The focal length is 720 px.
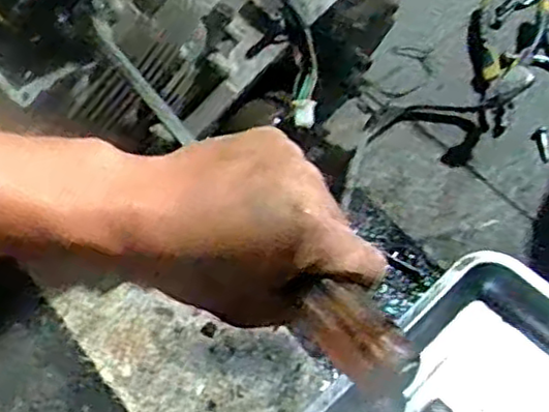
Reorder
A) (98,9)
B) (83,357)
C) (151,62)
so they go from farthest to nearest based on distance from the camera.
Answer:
(83,357), (151,62), (98,9)

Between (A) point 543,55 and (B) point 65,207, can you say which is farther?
(A) point 543,55

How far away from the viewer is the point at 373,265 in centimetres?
31.8

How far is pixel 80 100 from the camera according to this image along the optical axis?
470mm

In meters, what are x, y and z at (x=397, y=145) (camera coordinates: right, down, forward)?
(0.133, -0.065, 0.771)

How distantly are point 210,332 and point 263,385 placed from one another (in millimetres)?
68

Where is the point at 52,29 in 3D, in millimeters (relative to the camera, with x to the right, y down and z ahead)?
(-141, -112, 459)

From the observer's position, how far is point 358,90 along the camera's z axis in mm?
735

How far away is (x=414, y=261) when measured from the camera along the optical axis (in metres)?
0.697

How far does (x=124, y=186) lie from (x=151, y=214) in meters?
0.018

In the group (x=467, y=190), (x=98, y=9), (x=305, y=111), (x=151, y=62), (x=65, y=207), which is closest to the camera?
(x=65, y=207)

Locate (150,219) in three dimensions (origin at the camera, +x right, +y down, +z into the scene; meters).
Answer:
(-0.052, 0.006, 0.303)

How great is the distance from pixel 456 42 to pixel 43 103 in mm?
538

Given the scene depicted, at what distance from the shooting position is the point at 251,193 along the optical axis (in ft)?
1.007

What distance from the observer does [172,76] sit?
541mm

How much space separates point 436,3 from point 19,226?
0.707 m

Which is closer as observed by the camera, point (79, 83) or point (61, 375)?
point (79, 83)

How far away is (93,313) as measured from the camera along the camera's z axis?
25.91 inches

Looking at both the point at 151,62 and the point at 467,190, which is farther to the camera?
the point at 467,190

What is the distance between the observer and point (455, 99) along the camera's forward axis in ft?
2.597

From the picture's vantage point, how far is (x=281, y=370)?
62.8 cm

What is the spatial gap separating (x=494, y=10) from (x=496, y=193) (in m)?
0.258

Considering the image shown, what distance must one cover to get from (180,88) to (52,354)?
0.266m
